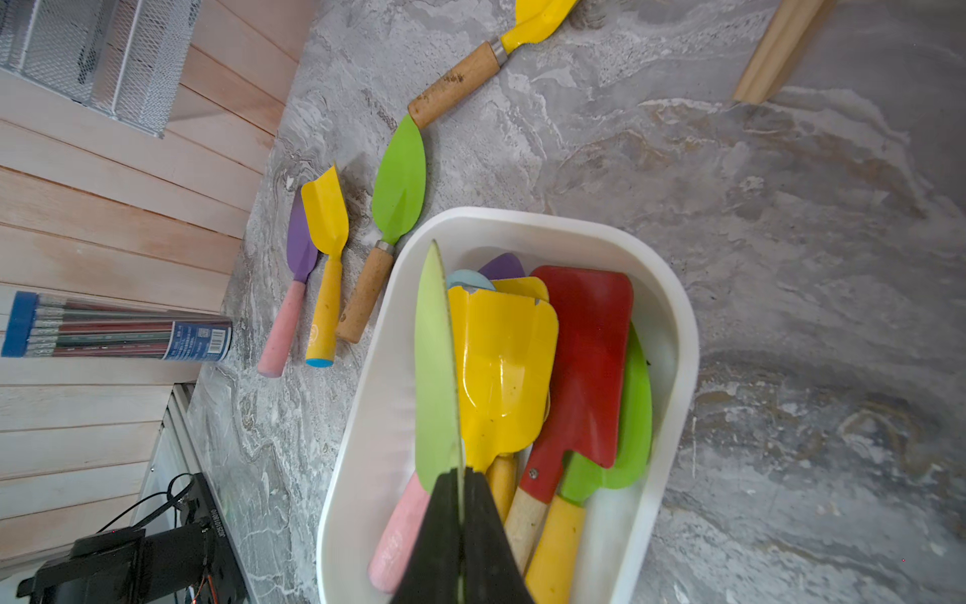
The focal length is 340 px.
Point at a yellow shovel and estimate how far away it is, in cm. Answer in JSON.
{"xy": [327, 217], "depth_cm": 37.0}
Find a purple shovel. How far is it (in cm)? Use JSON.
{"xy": [303, 252], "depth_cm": 39.9}
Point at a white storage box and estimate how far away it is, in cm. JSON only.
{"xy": [474, 233], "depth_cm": 20.1}
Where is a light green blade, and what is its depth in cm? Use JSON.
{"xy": [400, 179], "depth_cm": 31.3}
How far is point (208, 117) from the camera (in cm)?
52.6
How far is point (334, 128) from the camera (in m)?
0.42
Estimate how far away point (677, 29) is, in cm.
19.8
